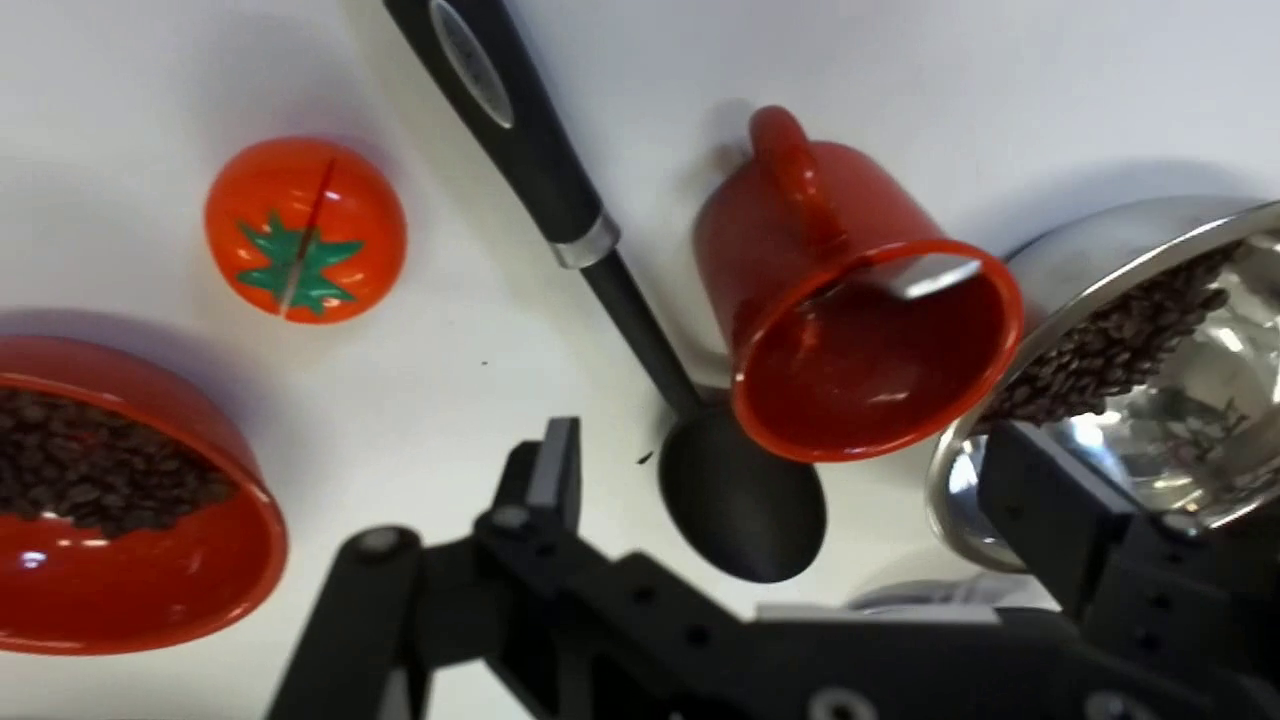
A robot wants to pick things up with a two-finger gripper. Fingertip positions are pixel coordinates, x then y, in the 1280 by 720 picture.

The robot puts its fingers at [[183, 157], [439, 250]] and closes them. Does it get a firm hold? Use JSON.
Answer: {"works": true}

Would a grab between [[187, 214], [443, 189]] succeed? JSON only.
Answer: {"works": true}

